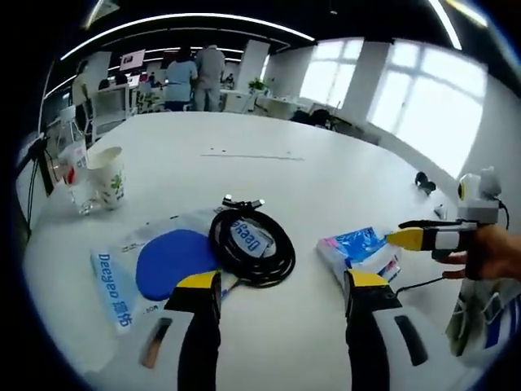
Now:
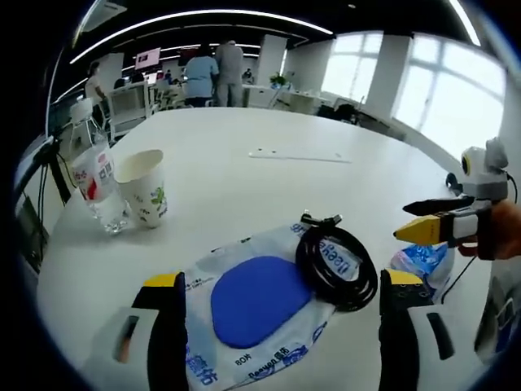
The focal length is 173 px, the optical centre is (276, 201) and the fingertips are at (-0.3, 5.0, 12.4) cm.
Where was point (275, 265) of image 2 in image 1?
[191, 236]
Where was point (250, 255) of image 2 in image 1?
[173, 228]
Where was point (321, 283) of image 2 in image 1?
[228, 255]
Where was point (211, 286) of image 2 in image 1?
[139, 249]
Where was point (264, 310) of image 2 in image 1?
[174, 270]
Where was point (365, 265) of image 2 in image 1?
[284, 247]
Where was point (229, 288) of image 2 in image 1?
[152, 252]
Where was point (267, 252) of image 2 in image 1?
[187, 226]
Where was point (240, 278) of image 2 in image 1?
[162, 245]
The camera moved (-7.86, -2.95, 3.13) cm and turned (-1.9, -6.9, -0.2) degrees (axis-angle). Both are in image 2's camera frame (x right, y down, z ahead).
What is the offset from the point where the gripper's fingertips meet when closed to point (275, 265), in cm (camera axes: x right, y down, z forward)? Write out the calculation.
Match in image 1: (191, 236)
Lens distortion: too large to triangulate
Estimated depth ~ 17.1 cm
Right of the camera ~ -0.1 cm
Down from the camera ~ 6.6 cm
From the fingertips = (right, down, depth) - fingertips = (-0.1, 6.6, 17.1) - (-0.3, 5.0, 12.4) = (0.2, 1.6, 4.7) cm
Between the fingers? no
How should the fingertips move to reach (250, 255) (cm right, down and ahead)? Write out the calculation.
Match in image 1: (173, 228)
Lens distortion: too large to triangulate
Estimated depth ~ 17.5 cm
Right of the camera ~ -2.8 cm
Down from the camera ~ 5.7 cm
From the fingertips = (right, down, depth) - fingertips = (-2.8, 5.7, 17.5) - (-0.3, 5.0, 12.4) = (-2.5, 0.7, 5.1) cm
Between the fingers? no
